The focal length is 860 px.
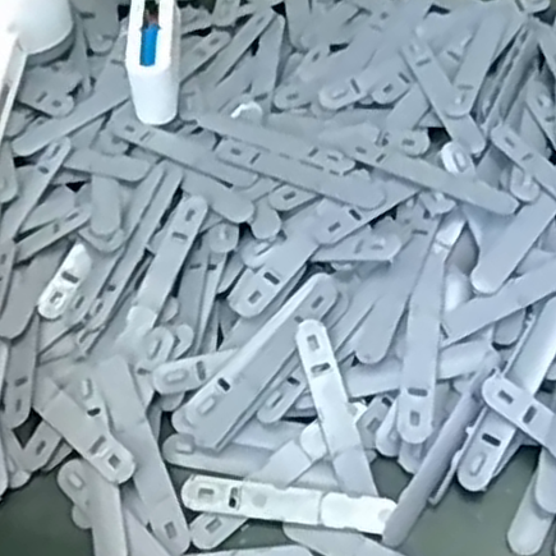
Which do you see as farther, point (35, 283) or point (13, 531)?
point (35, 283)

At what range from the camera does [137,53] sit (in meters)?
0.463

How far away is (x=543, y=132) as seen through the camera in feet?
1.430

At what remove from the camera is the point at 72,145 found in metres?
0.487

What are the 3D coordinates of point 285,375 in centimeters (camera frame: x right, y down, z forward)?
(0.4, 4.5, 39.9)

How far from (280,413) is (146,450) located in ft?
0.207

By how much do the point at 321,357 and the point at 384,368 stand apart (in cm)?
2.9

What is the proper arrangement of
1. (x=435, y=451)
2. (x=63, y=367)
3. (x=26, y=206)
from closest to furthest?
1. (x=435, y=451)
2. (x=63, y=367)
3. (x=26, y=206)

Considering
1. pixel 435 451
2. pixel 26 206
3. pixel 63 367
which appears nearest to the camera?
pixel 435 451

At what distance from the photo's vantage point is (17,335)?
436 millimetres

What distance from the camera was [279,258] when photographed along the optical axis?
424mm

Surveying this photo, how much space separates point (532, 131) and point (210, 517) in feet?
0.819

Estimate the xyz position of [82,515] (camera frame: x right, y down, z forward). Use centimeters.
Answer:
(-8.8, 10.7, 39.4)

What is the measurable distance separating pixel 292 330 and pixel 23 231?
0.527ft

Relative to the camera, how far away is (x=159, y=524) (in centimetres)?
38.6

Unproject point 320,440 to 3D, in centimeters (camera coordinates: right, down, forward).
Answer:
(1.9, 7.4, 39.3)

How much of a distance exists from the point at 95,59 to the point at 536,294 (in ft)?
1.000

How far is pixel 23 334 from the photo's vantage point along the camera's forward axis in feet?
1.436

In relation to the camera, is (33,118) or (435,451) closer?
(435,451)

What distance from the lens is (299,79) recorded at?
492mm

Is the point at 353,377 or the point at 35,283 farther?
the point at 35,283

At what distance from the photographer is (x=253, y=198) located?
0.439m

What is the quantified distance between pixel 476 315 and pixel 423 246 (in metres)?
0.045
